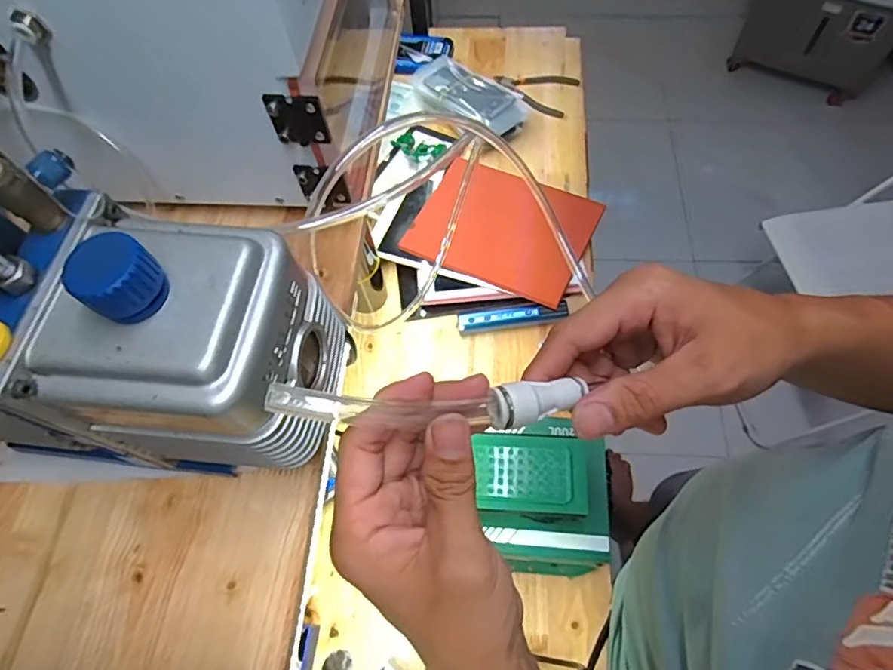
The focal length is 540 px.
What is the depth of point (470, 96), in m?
0.905
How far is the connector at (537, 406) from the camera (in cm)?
24.1
